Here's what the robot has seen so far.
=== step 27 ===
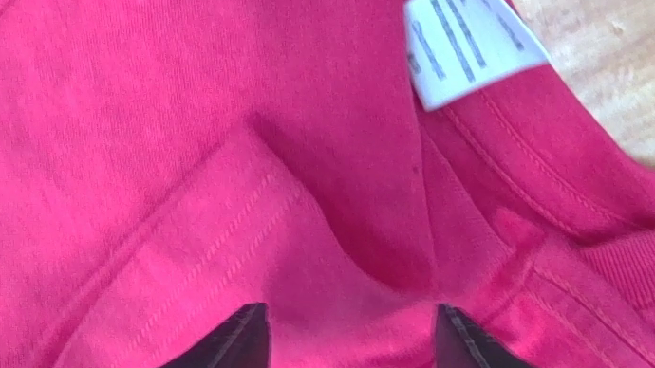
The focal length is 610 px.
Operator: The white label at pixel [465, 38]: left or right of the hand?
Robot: right
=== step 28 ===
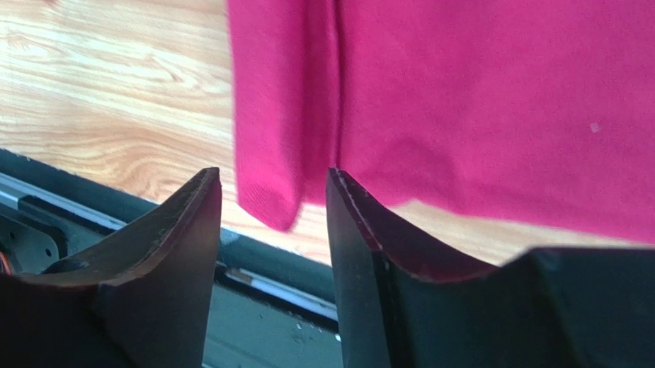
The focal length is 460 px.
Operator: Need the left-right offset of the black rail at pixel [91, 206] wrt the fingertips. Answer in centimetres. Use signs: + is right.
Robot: -12.5
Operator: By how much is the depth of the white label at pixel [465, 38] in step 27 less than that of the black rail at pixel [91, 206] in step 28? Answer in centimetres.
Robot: 17.4
